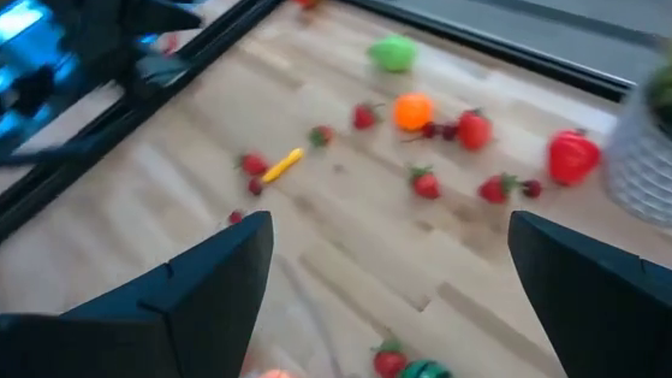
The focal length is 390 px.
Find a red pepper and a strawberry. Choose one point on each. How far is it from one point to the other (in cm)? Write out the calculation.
Red pepper: at (574, 151), depth ≈ 42.7 cm
Strawberry: at (495, 188), depth ≈ 44.8 cm
Gap across the image ≈ 9.0 cm
Depth gap = 44.8 - 42.7 = 2.1 cm
Distance = √(gap across the image² + depth gap²) = √(9.0² + 2.1²) = 9.2 cm
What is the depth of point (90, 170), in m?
0.651
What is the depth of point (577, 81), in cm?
52.1
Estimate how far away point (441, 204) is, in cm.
47.9
